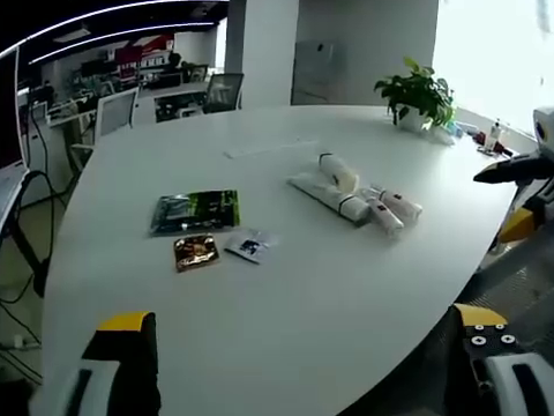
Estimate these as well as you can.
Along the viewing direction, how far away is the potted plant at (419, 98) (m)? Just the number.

0.880

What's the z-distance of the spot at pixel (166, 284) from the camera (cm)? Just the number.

28.4

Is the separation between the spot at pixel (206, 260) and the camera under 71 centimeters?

yes

